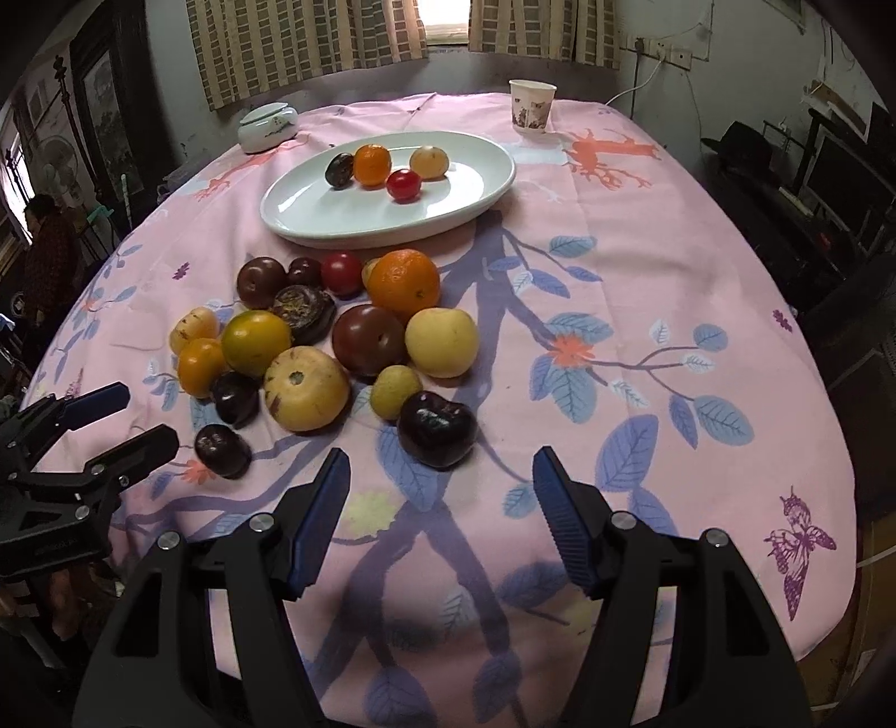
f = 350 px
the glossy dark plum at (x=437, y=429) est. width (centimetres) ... 3.6
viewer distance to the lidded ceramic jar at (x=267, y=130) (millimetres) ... 496
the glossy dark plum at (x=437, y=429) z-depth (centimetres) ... 14.5
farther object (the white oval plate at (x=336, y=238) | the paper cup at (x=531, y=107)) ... paper cup
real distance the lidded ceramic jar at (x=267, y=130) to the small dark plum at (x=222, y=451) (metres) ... 0.657
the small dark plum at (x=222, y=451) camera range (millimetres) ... 150
